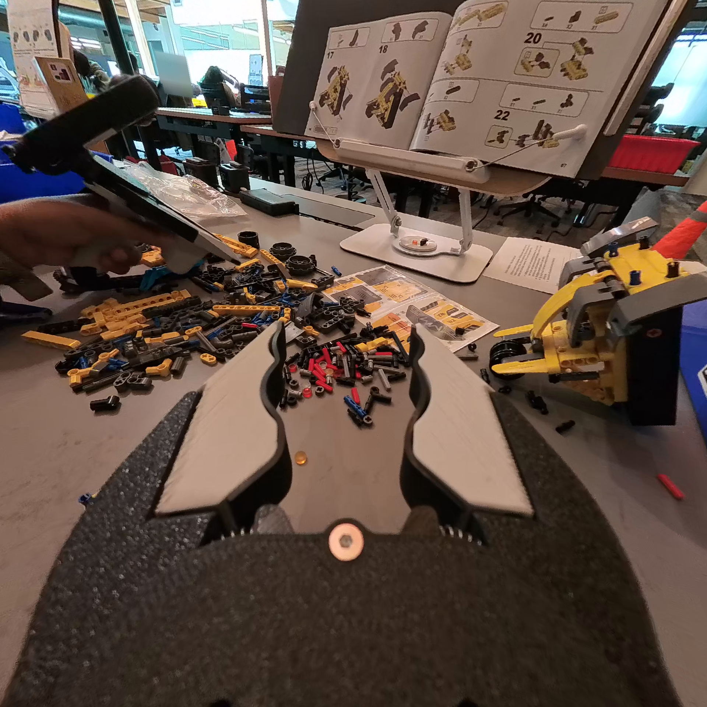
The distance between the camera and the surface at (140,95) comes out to 10.3 inches.
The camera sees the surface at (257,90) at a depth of 110.7 inches.
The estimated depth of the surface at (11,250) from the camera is 10.0 inches.
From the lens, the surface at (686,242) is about 79.8 inches away.
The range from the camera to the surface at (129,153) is 129.3 inches.
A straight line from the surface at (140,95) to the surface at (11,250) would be 6.9 inches long.
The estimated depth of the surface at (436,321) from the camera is 13.2 inches.
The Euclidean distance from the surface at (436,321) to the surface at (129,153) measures 176.3 inches.
